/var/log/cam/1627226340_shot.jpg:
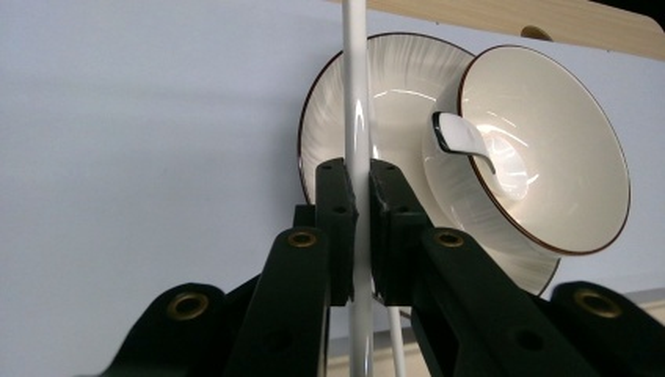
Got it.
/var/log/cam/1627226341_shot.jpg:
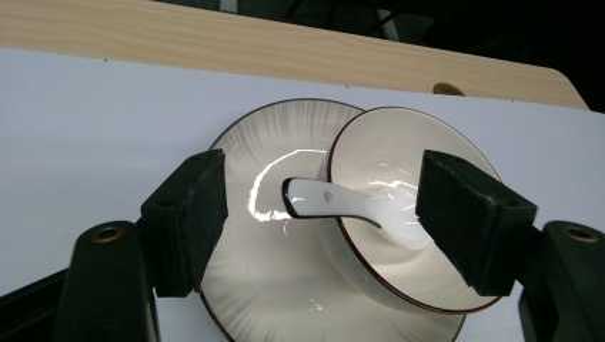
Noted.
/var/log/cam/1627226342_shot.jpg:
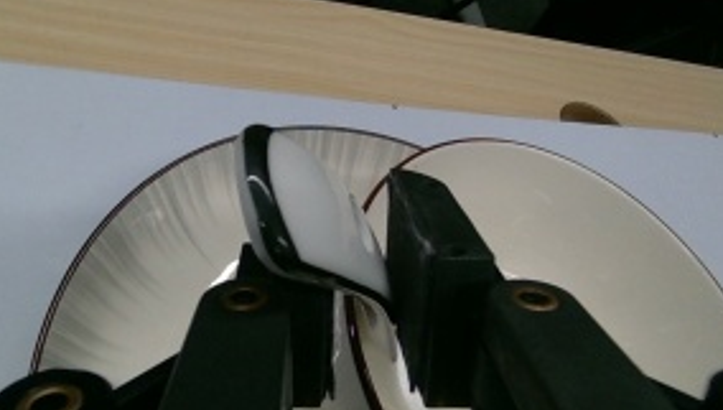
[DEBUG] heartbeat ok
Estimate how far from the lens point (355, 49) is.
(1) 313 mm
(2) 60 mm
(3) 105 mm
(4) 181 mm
1

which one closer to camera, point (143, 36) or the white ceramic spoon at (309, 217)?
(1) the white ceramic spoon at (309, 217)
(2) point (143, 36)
1

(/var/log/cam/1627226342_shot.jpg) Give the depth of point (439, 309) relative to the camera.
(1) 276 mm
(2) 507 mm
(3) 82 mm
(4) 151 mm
3

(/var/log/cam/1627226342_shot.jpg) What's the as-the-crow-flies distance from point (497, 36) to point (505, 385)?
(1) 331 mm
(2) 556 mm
1

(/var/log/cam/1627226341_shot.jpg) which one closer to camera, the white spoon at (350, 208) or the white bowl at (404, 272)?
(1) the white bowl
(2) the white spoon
2

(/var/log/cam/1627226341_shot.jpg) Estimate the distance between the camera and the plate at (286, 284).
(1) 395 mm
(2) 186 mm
2

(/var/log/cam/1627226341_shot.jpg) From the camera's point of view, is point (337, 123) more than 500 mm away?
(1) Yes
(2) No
2

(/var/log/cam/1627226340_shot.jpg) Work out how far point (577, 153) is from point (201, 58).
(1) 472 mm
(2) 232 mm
2

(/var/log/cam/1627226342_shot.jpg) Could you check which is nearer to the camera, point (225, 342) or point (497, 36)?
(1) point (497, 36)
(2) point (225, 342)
2

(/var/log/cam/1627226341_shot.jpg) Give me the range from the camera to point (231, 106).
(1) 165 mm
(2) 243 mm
2

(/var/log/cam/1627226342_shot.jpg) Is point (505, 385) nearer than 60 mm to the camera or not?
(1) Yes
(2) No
2

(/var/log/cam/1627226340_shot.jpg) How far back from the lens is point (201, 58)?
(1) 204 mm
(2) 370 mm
1

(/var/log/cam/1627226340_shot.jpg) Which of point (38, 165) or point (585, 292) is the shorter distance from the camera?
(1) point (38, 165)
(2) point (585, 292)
2

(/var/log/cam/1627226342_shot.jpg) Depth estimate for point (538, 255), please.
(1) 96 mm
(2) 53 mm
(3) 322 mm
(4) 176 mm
4

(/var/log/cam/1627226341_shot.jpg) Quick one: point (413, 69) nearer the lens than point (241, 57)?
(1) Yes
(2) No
2

